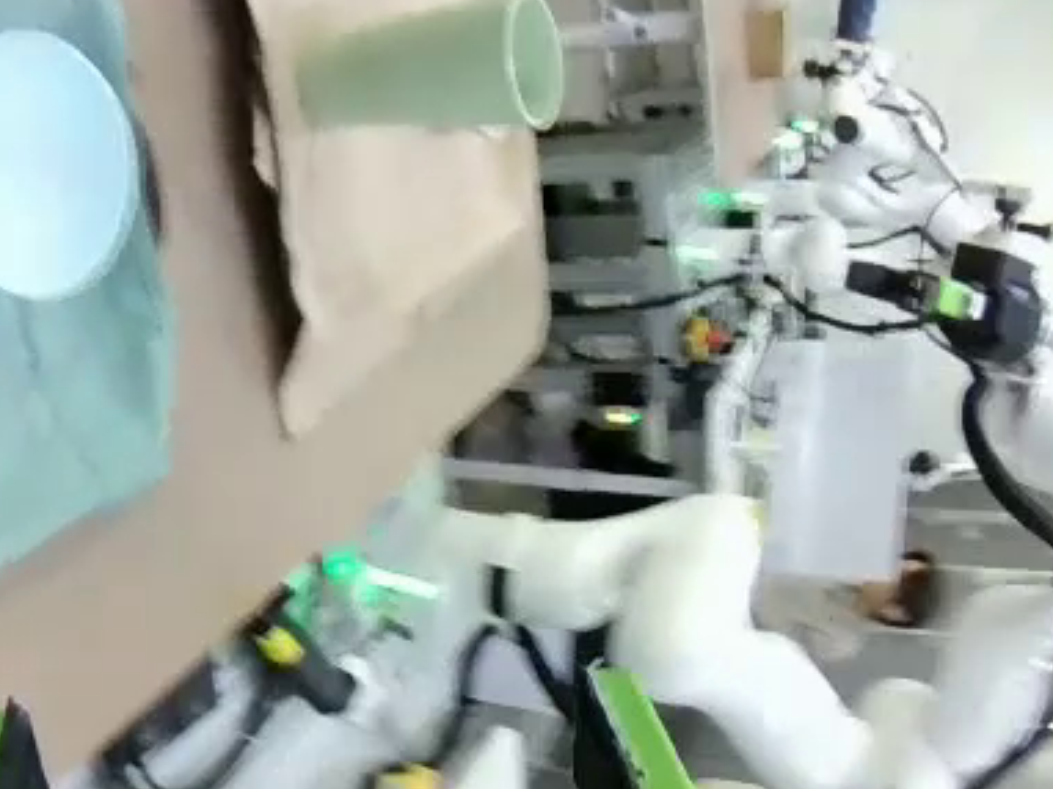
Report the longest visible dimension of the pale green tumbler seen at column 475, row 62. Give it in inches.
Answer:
6.8 in
